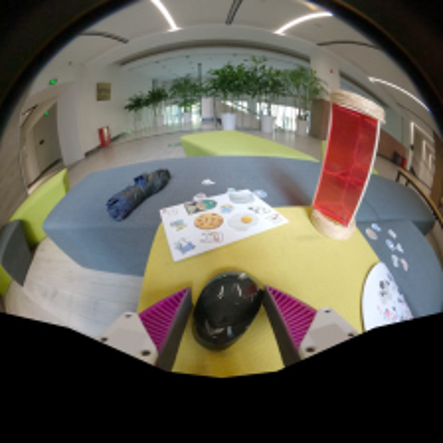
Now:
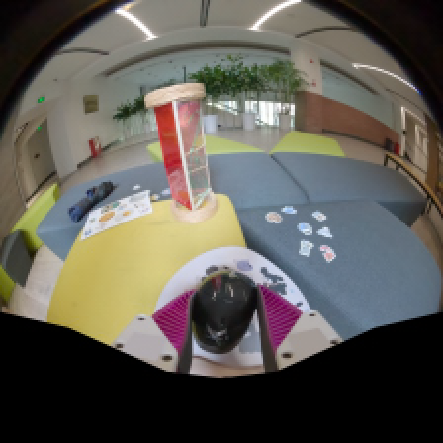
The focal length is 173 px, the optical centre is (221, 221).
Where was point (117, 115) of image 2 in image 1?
[129, 106]
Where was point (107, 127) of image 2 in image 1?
[118, 117]
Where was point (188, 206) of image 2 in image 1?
[343, 222]
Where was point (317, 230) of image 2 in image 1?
[395, 246]
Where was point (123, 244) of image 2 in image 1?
[281, 269]
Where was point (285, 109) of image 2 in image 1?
[304, 115]
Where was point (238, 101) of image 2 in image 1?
[256, 103]
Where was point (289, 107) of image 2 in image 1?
[307, 114]
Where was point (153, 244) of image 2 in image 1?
[323, 266]
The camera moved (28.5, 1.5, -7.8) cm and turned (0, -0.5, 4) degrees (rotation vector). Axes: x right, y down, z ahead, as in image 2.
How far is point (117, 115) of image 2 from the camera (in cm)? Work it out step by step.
Same point in image 1: (129, 106)
Lens distortion: too large to triangulate
Depth ≈ 458.4 cm
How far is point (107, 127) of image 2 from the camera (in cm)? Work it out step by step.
Same point in image 1: (118, 117)
Lens distortion: too large to triangulate
Depth ≈ 434.7 cm
